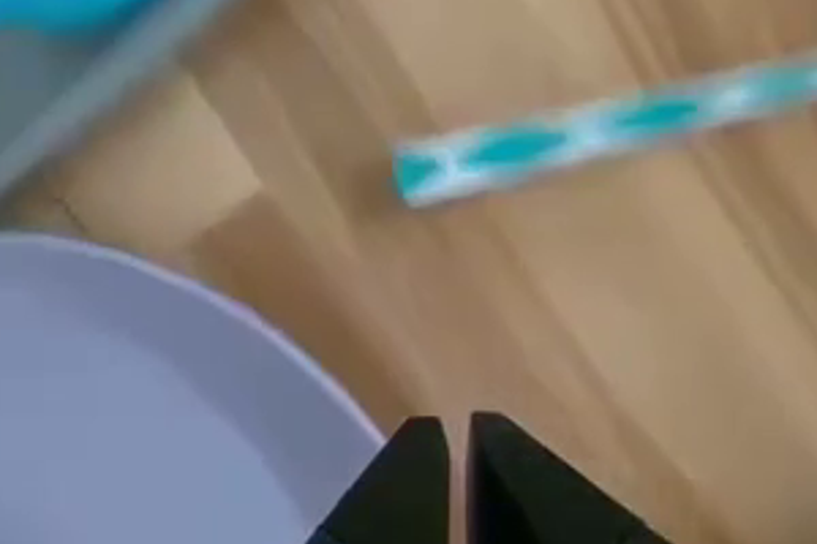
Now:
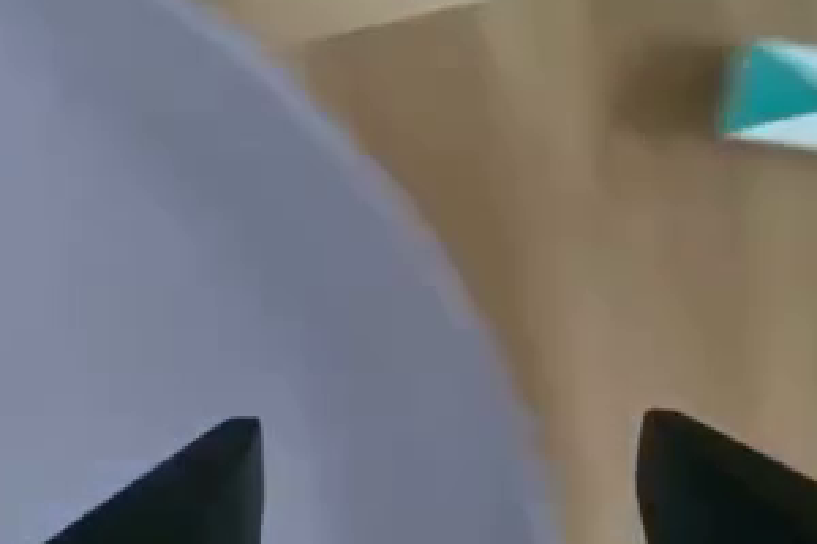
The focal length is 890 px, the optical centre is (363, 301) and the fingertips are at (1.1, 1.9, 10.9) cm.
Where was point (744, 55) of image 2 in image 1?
[394, 159]
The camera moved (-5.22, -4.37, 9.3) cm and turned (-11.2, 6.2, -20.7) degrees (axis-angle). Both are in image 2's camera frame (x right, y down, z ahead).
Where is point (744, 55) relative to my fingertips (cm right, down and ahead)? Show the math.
Same point in image 1: (394, 159)
Lens distortion: small
Without the rotation = (394, 159) rotated by (11.2, -6.2, 20.7) degrees = (381, -20)
Parallax in x = 381 − 744 = -363 px
Pixels from centre = 381 − 363 = 18 px
Depth = (focal length × move right − pixels from centre × move ahead) / parallax = (890 × (-5.22) − 18 × 9.3) / (-363) = (-4645.8 − 167.4) / (-363) = -4813.2 / (-363) = 13.3 cm
Right of the camera = (x − centre x) × depth / focal length = (744 − 363) × 13.3 / 890 = 5.7 cm
Down from the camera = (y − centre y) × depth / focal length = (55 − 301) × 13.3 / 890 = -3.7 cm
Offset = (right, down, depth) − fingertips = (5.7, -3.7, 13.3) − (1.1, 1.9, 10.9) = (4.6, -5.6, 2.4) cm
Between the fingers? no
